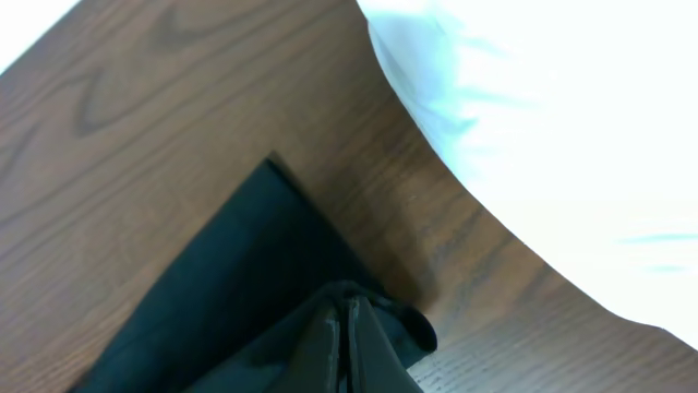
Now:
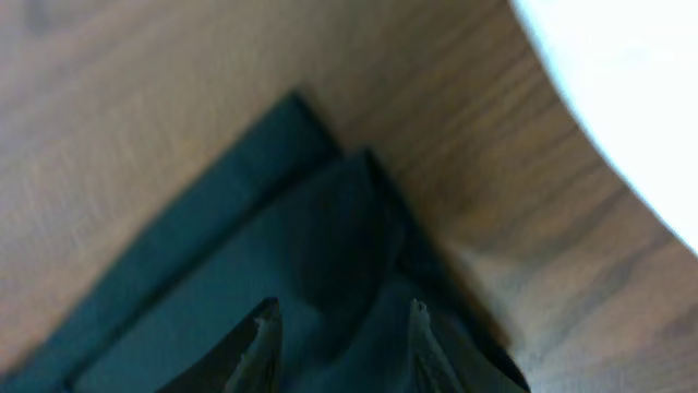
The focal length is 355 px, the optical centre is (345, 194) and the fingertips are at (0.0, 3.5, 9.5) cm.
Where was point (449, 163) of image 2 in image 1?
[370, 202]
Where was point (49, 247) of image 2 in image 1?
[92, 291]
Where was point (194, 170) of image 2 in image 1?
[201, 223]
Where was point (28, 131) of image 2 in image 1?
[75, 205]
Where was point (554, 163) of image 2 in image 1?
[436, 194]
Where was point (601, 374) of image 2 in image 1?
[484, 335]
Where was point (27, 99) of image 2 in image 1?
[74, 182]
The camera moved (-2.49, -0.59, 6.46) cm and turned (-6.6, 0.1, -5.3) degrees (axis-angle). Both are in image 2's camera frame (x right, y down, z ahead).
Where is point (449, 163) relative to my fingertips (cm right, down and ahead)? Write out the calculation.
Match in image 1: (370, 202)
Lens distortion: small
Without the rotation = (370, 202) rotated by (6.6, -0.1, 5.3) degrees = (371, 163)
Shift in x = 371 - 449 = -78 px
Pixels from centre = 371 - 345 = 26 px
Depth = (focal length * move right - pixels from centre * move ahead) / shift = (355 * (-2.49) - 26 * 6.46) / (-78) = (-883.95 - 167.96) / (-78) = -1051.91 / (-78) = 13.5 cm
Right of the camera = (x - centre x) * depth / focal length = (449 - 345) * 13.5 / 355 = 4.0 cm
Down from the camera = (y - centre y) * depth / focal length = (163 - 194) * 13.5 / 355 = -1.2 cm
Offset = (right, down, depth) - fingertips = (4.0, -1.2, 13.5) - (0.0, 3.5, 9.5) = (4.0, -4.7, 4.0) cm
Between the fingers? no
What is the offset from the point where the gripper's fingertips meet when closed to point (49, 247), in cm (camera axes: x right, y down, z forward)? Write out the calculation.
Match in image 1: (92, 291)
Lens distortion: small
Without the rotation = (92, 291) rotated by (6.6, -0.1, 5.3) degrees = (90, 225)
Shift in x = 90 - 49 = 41 px
Pixels from centre = 90 - 345 = -255 px
Depth = (focal length * move right - pixels from centre * move ahead) / shift = (355 * (-2.49) - (-255) * 6.46) / 41 = (-883.95 - (-1647.3)) / 41 = 763.35 / 41 = 18.6 cm
Right of the camera ~ -15.7 cm
Down from the camera ~ 2.8 cm
Offset = (right, down, depth) - fingertips = (-15.7, 2.8, 18.6) - (0.0, 3.5, 9.5) = (-15.7, -0.7, 9.1) cm
Between the fingers? no
